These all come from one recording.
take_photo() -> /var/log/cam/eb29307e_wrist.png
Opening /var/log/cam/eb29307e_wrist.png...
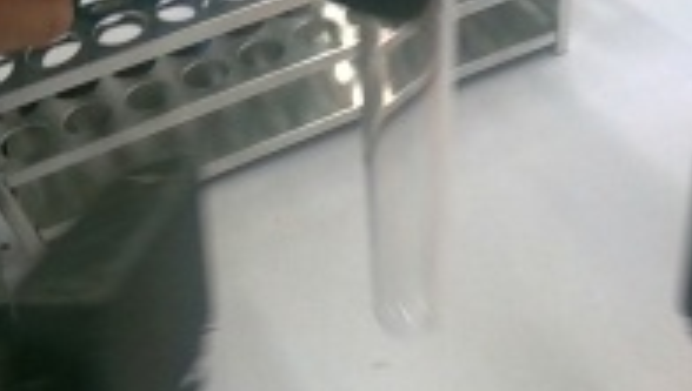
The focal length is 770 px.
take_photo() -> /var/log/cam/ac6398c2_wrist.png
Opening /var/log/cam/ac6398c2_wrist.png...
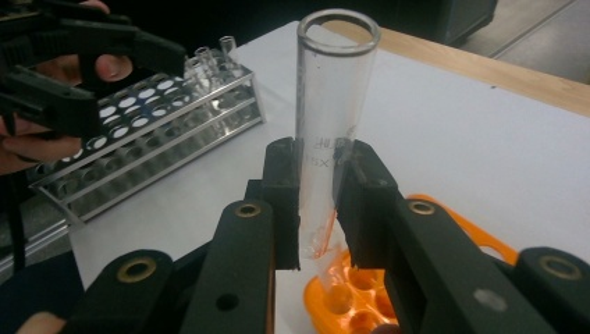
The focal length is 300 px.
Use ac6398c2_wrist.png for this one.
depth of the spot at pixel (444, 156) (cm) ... 31.8
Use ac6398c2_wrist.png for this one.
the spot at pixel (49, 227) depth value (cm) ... 114.4
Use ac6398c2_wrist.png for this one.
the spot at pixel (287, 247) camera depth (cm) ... 8.1
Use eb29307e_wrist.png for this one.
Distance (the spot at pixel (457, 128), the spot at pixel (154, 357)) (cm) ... 25.3
